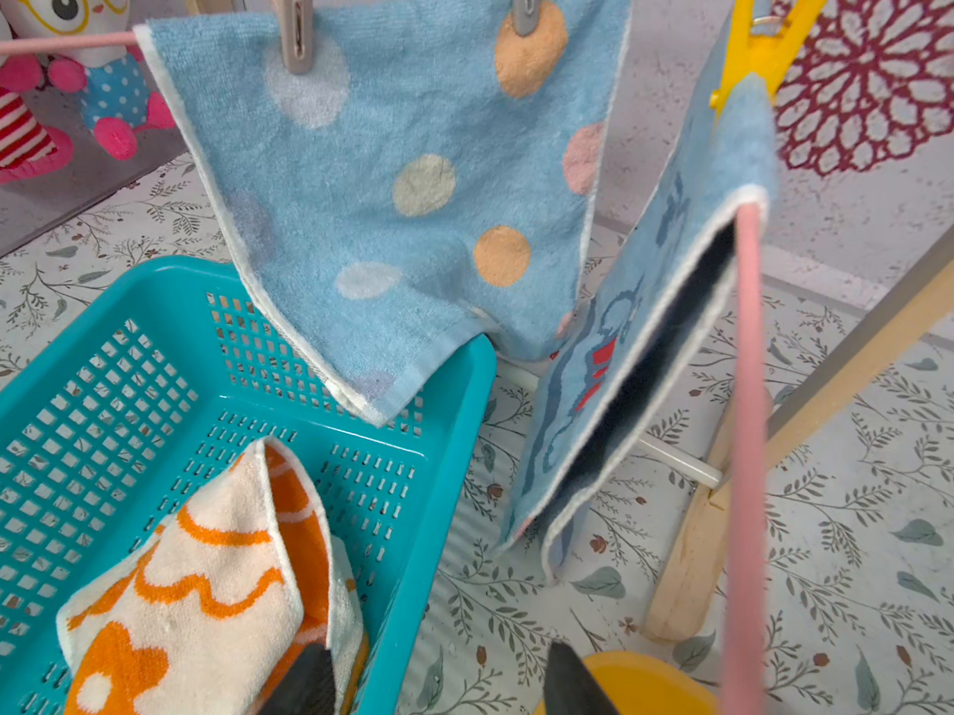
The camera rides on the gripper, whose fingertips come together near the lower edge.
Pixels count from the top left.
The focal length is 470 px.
measured fingertip distance to the yellow clothespin at (x=758, y=53) (centimeters):
18.8
pre-approach end effector alignment for the blue cartoon towel at (x=398, y=174) (centimeters):
2.7 to the left; 7.9 up
alignment offset from the tool axis to the small pale clothespin at (x=301, y=47) (centimeters):
6.5 to the left; 13.1 up
TCP approach offset of the small pale clothespin at (x=301, y=47) (centimeters):
19.9
